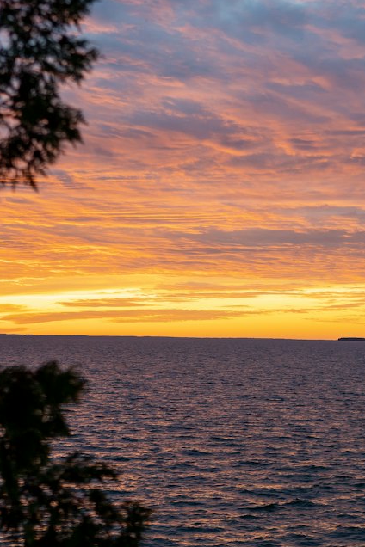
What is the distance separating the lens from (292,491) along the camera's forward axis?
65.6 meters

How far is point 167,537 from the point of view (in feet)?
169

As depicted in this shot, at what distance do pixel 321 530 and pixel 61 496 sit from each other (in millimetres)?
47080

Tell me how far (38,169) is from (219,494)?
2291 inches

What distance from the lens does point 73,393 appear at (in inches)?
317

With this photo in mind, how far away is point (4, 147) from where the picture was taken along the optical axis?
29.4 ft

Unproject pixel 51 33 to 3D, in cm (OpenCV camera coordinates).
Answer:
(-119, -219, 907)

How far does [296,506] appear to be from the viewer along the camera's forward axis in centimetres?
6028

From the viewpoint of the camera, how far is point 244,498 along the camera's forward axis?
208ft

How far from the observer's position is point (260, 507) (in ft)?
197

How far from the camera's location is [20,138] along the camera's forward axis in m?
8.98

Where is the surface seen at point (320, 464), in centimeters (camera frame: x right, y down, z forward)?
(1162, 1616, 7753)

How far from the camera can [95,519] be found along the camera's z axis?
950 cm

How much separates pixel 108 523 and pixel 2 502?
109 centimetres

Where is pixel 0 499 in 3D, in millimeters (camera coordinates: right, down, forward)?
(-1672, 2086, 8673)

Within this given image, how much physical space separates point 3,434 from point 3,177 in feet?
7.91

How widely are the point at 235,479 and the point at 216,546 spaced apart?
71.7 feet
